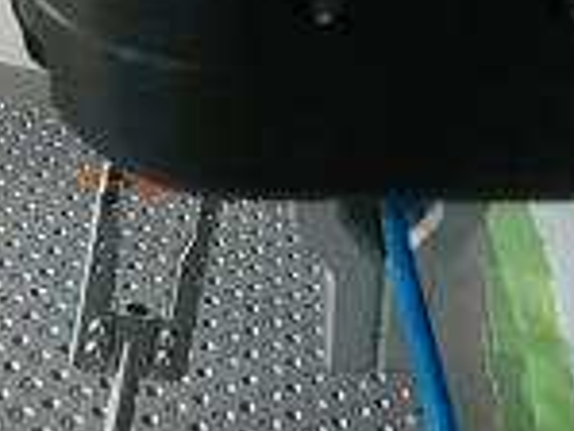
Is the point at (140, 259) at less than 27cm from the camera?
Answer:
No
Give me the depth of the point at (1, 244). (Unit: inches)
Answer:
22.4
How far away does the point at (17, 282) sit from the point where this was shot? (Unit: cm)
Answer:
54.2
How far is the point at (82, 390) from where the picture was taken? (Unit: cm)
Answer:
48.0
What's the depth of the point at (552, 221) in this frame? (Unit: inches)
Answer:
29.1
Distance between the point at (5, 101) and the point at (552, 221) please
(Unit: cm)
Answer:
34.7
